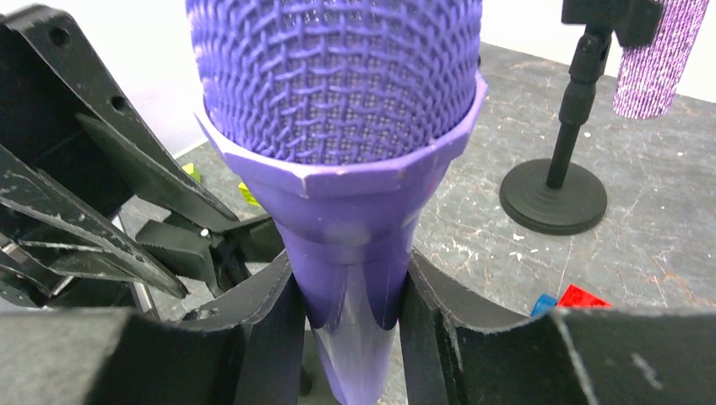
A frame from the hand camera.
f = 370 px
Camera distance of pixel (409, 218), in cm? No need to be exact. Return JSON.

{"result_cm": 8}

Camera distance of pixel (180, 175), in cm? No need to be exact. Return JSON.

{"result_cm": 17}

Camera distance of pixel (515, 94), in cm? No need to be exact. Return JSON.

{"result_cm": 57}

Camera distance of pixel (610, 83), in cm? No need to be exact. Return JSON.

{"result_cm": 54}

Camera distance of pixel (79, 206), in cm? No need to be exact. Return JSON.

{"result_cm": 15}

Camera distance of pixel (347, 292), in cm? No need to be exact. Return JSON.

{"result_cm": 10}

